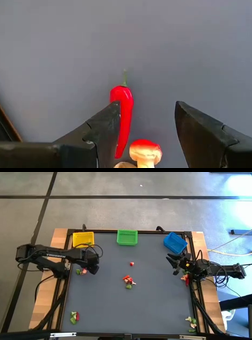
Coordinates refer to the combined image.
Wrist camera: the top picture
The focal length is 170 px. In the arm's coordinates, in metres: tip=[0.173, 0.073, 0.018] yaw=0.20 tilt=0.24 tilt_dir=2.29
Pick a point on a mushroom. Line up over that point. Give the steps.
Mushroom: pixel (142, 152)
Spot straight below the gripper: (144, 97)
Error right in the image ≈ 0.000 m
Error up in the image ≈ -0.038 m
Image right, in the arm's axes = (cos(yaw), sin(yaw)) = (cos(0.20), sin(0.20)) = (0.980, 0.199)
Image up, in the arm's axes = (-sin(yaw), cos(yaw)) = (-0.199, 0.980)
Move = error right × image right + error up × image up = 0.000 × (0.980, 0.199) + (-0.038) × (-0.199, 0.980) = (0.008, -0.037) m
Target = tip + move = (0.173, 0.073) + (0.008, -0.037) = (0.181, 0.036) m
Length of the move = √(0.008² + (-0.037)²) = 0.038 m
Lined up before the move (within 0.02 m)? 0.038 ≥ 0.02, so no
